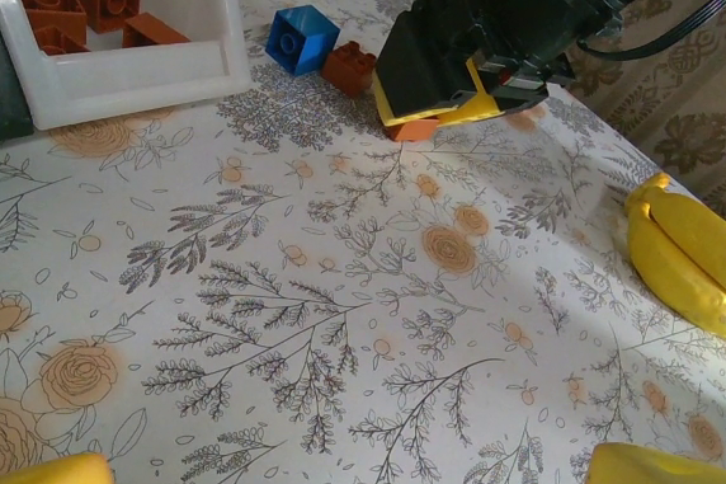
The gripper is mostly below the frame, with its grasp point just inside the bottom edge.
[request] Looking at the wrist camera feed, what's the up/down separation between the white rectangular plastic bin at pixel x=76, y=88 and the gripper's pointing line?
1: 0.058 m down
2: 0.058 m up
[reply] 2: 0.058 m up
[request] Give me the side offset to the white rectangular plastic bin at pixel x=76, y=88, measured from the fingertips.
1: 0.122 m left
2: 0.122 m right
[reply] 1: 0.122 m left
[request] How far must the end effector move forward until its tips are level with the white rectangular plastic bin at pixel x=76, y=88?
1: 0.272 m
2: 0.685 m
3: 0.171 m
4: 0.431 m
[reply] 3: 0.171 m
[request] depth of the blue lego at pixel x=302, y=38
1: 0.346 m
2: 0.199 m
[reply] 1: 0.346 m
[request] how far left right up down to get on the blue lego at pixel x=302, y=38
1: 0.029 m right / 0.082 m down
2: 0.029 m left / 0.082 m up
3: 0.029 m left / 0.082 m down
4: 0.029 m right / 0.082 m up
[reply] 2: 0.029 m left / 0.082 m up
